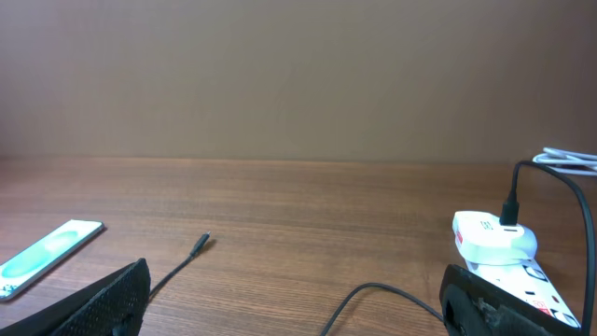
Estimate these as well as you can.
| the white socket seen at (499, 247) offset left or right of the gripper | 0.200 m right. |
| forward distance from the fingertips along the approach axis to the white socket seen at (499, 247) | 0.166 m. |
